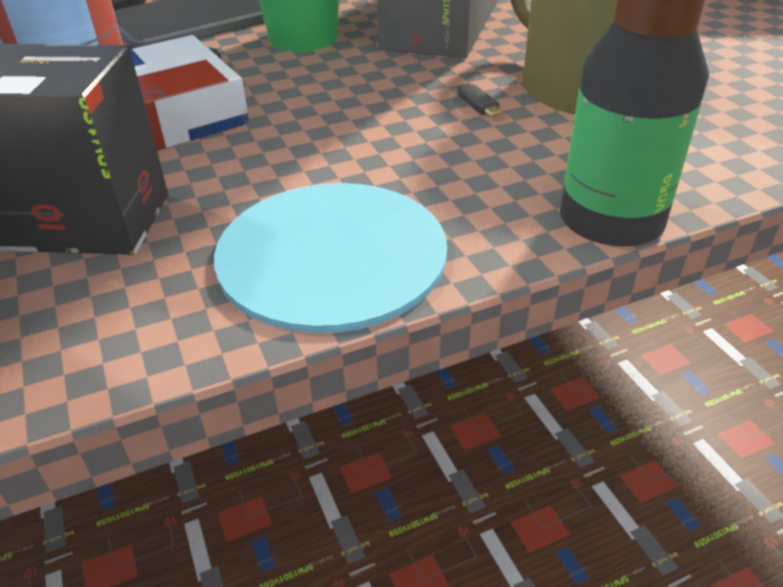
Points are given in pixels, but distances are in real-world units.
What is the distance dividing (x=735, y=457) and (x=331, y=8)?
81.4 centimetres

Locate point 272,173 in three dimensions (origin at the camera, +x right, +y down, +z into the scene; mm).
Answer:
(-59, -59, 353)

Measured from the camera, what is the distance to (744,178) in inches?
13.44

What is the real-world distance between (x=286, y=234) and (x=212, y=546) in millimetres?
682

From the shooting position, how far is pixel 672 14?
24.7 cm

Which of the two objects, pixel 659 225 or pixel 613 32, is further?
pixel 659 225

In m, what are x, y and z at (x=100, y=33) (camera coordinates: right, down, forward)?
(-0.163, -0.146, 0.400)

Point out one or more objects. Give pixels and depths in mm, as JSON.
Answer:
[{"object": "coaster", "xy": [331, 257], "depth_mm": 295}]

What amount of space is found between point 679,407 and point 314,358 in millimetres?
896

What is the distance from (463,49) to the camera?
0.45 metres

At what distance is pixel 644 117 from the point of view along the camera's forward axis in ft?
0.87

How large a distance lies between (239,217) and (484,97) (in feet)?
0.54

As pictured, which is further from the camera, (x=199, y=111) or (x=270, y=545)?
(x=270, y=545)

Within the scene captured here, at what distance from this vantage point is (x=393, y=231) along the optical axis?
30.8 centimetres

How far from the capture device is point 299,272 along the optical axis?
288mm

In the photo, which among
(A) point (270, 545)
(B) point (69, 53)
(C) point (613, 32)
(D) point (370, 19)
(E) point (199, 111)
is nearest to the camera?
(C) point (613, 32)

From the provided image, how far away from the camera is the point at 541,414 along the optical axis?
1020 millimetres

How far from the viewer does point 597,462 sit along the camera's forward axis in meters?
0.96
